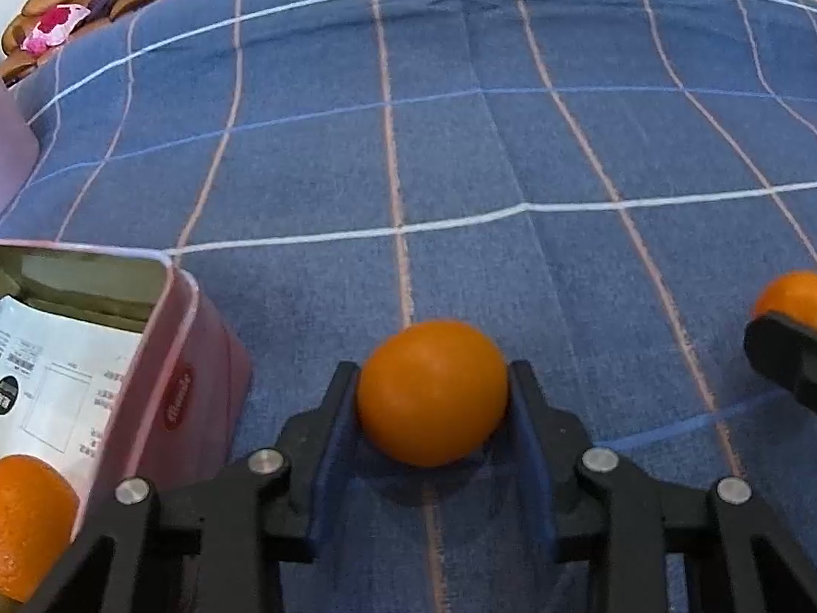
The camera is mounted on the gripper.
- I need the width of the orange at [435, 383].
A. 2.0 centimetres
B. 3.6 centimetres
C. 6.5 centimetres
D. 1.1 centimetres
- B. 3.6 centimetres
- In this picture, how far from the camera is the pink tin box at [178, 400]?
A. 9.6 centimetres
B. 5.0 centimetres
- A. 9.6 centimetres
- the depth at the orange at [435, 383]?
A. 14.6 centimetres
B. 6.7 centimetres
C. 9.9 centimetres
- C. 9.9 centimetres
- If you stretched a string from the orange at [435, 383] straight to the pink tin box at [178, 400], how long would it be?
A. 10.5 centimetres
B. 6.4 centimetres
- B. 6.4 centimetres
